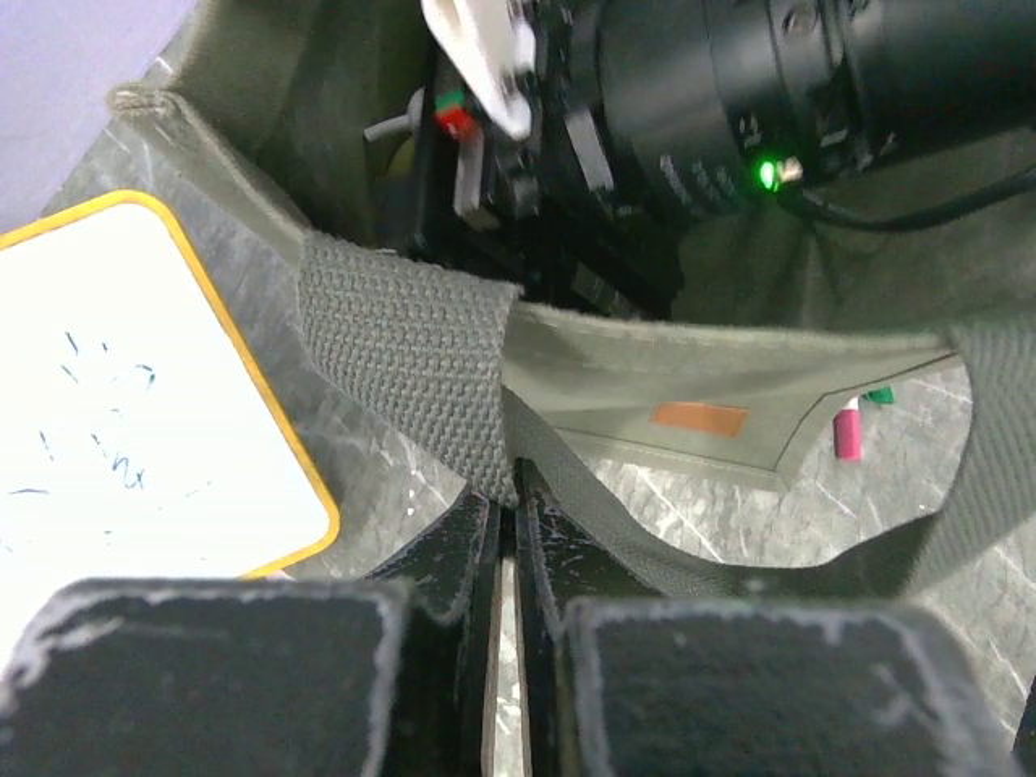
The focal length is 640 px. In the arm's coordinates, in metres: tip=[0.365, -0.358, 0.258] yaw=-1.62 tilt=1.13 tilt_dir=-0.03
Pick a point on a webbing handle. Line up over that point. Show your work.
Webbing handle: at (413, 348)
Where the gripper would land: (521, 472)
Gap right in the picture ≈ -0.016 m
Gap up in the picture ≈ 0.014 m
Picture right, in the arm's axes = (cos(yaw), sin(yaw)) = (cos(-1.62), sin(-1.62)) = (-0.049, -0.999)
Picture up, in the arm's axes = (-sin(yaw), cos(yaw)) = (0.999, -0.049)
Move = gap right · picture right + gap up · picture up = -0.016 · (-0.049, -0.999) + 0.014 · (0.999, -0.049) = (0.015, 0.015) m
New position = tip + move = (0.365, -0.358) + (0.015, 0.015) = (0.380, -0.343) m
Length of the move = √(0.015² + 0.015²) = 0.021 m
Lined up before moving (within 0.02 m)? 0.021 ≥ 0.02, so no
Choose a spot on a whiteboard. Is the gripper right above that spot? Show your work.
Whiteboard: at (130, 389)
Where the gripper would land: (521, 472)
Gap right in the picture ≈ -0.205 m
Gap up in the picture ≈ 0.061 m
Picture right, in the arm's axes = (cos(yaw), sin(yaw)) = (cos(-1.62), sin(-1.62)) = (-0.049, -0.999)
Picture up, in the arm's axes = (-sin(yaw), cos(yaw)) = (0.999, -0.049)
Move = gap right · picture right + gap up · picture up = -0.205 · (-0.049, -0.999) + 0.061 · (0.999, -0.049) = (0.071, 0.202) m
New position = tip + move = (0.365, -0.358) + (0.071, 0.202) = (0.436, -0.156) m
Length of the move = √(0.071² + 0.202²) = 0.214 m
Lined up (within 0.02 m)? 0.214 ≥ 0.02, so no
